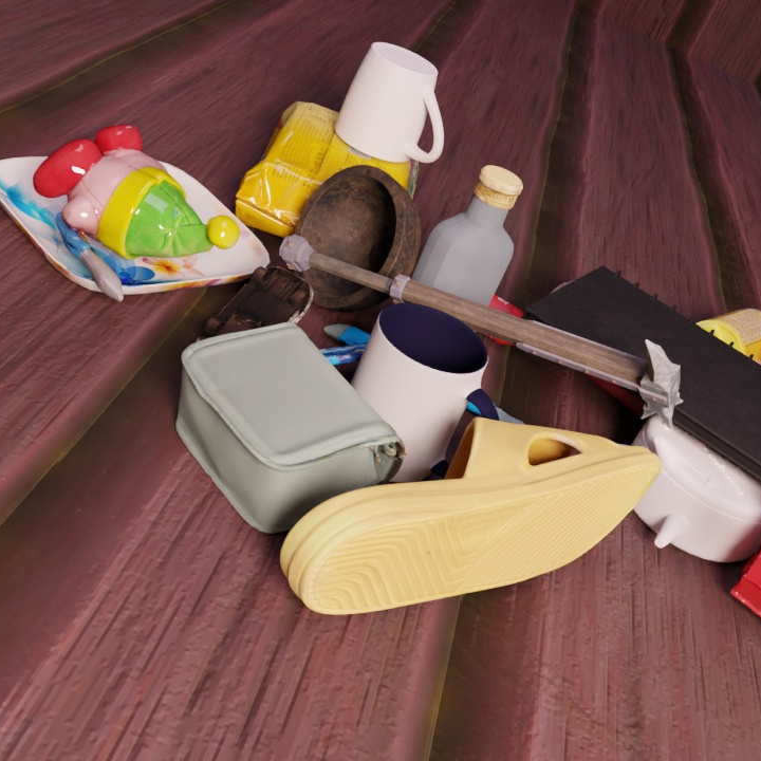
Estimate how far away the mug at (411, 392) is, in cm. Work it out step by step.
Edge pixels: (462, 323), (391, 480)
Physical size: about 11.7 cm
Size in the image = sqrt((462 - 391)^2 + (480 - 323)^2) = 172 px
Focal length: about 970 px
Distance = focal length * physical size / size in the image = 970 * 11.7 / 172 = 66.0 cm
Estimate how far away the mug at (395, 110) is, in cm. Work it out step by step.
Edge pixels: (389, 42), (389, 162)
Physical size: about 11.5 cm
Size in the image = 162 - 42 = 120 px
Distance = focal length * physical size / size in the image = 970 * 11.5 / 120 = 93.0 cm
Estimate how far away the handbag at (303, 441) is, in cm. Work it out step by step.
Edge pixels: (201, 339), (330, 498)
Physical size: about 12.9 cm
Size in the image = sqrt((330 - 201)^2 + (498 - 339)^2) = 205 px
Distance = focal length * physical size / size in the image = 970 * 12.9 / 205 = 61.0 cm
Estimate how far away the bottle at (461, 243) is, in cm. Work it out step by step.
Edge pixels: (506, 168), (449, 294)
Physical size: about 11.1 cm
Size in the image = sqrt((506 - 449)^2 + (294 - 168)^2) = 138 px
Distance = focal length * physical size / size in the image = 970 * 11.1 / 138 = 78.0 cm
